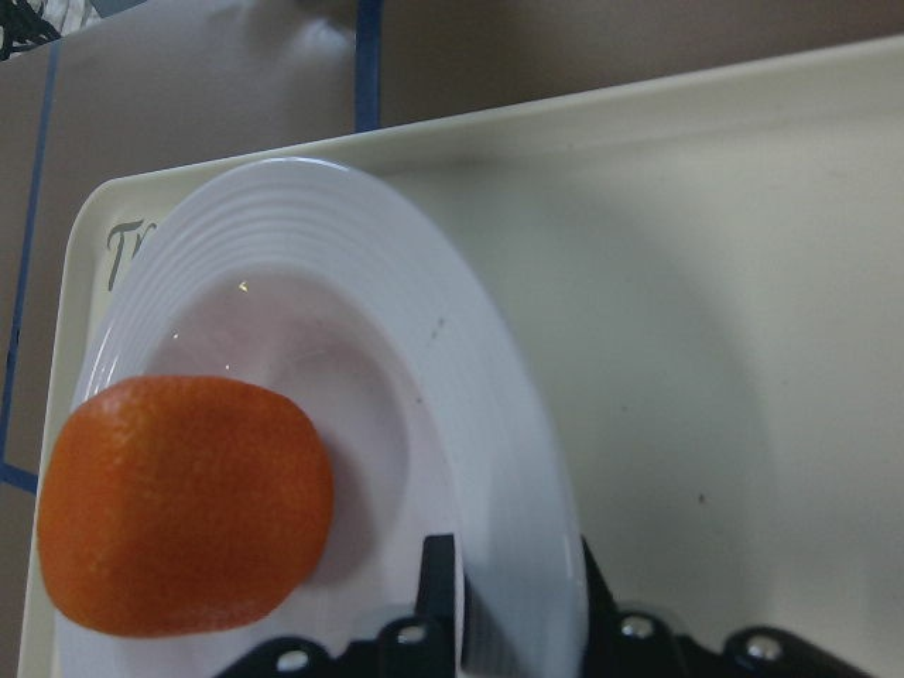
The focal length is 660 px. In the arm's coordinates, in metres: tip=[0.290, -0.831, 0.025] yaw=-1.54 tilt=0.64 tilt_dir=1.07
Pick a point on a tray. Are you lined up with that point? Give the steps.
Tray: at (682, 240)
Going straight down, the gripper lands at: (503, 575)
Error right in the picture ≈ 0.046 m
Error up in the picture ≈ 0.081 m
Picture right, in the arm's axes = (cos(yaw), sin(yaw)) = (cos(-1.54), sin(-1.54)) = (0.031, -1.000)
Picture up, in the arm's axes = (-sin(yaw), cos(yaw)) = (1.000, 0.031)
Move = error right · picture right + error up · picture up = 0.046 · (0.031, -1.000) + 0.081 · (1.000, 0.031) = (0.082, -0.043) m
New position = tip + move = (0.290, -0.831) + (0.082, -0.043) = (0.372, -0.874) m
Length of the move = √(0.082² + (-0.043)²) = 0.093 m
Lined up (within 0.02 m)? 0.093 ≥ 0.02, so no
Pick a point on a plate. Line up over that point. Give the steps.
Plate: at (297, 278)
Going straight down, the gripper lands at: (503, 575)
Error right in the picture ≈ -0.046 m
Error up in the picture ≈ 0.076 m
Picture right, in the arm's axes = (cos(yaw), sin(yaw)) = (cos(-1.54), sin(-1.54)) = (0.031, -1.000)
Picture up, in the arm's axes = (-sin(yaw), cos(yaw)) = (1.000, 0.031)
Move = error right · picture right + error up · picture up = -0.046 · (0.031, -1.000) + 0.076 · (1.000, 0.031) = (0.075, 0.048) m
New position = tip + move = (0.290, -0.831) + (0.075, 0.048) = (0.365, -0.783) m
Length of the move = √(0.075² + 0.048²) = 0.089 m
Lined up already (within 0.02 m)? 0.089 ≥ 0.02, so no
